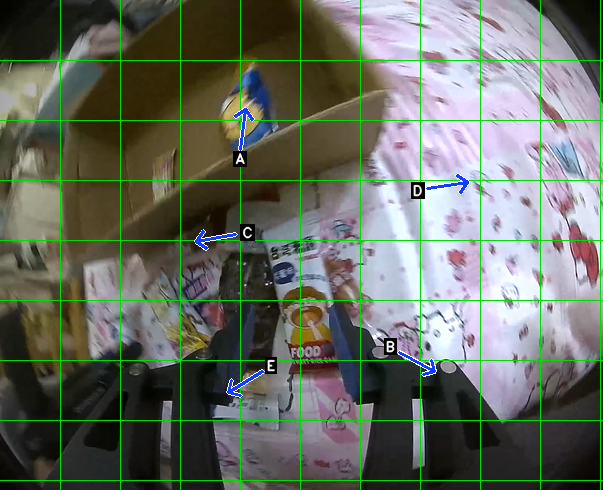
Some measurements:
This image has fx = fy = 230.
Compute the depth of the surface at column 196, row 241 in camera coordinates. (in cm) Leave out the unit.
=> 18.8
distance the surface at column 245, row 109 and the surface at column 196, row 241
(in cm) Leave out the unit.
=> 11.4
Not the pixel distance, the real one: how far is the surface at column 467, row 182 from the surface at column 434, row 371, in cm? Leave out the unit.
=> 13.0
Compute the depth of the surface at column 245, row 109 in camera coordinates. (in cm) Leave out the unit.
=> 14.3
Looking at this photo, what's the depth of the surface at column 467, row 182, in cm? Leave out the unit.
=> 12.4
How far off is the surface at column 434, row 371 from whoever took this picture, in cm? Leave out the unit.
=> 6.6
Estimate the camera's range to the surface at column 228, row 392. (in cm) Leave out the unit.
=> 6.4
